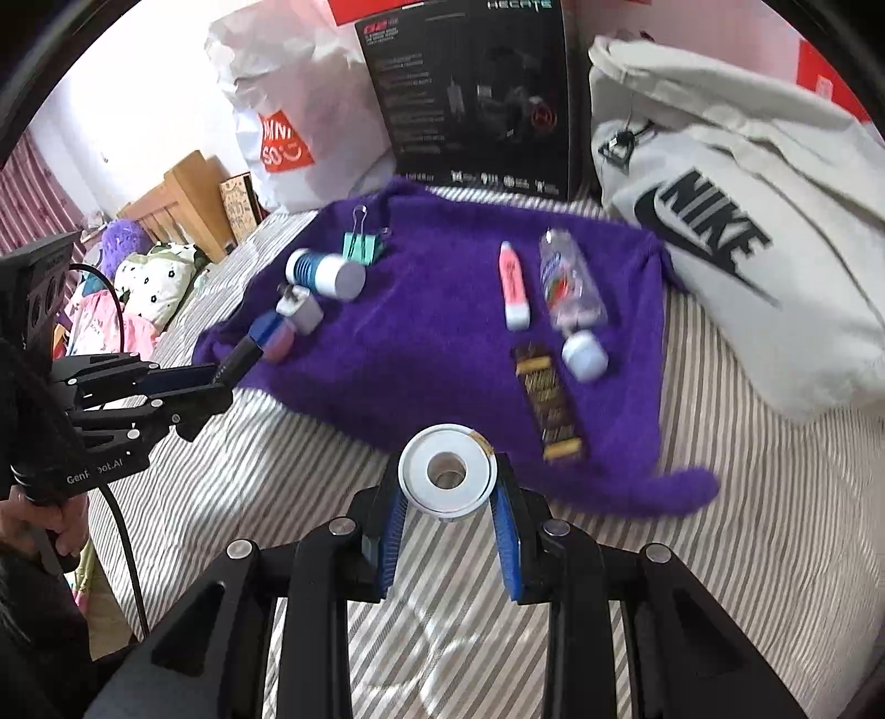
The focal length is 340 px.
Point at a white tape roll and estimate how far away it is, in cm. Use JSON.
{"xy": [447, 455], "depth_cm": 10.4}
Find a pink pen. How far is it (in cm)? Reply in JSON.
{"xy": [518, 316], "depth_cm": 22.5}
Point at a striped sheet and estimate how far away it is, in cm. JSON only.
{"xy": [447, 628], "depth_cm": 14.5}
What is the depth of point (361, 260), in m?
0.301
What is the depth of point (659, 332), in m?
0.175
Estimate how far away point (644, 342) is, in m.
0.180
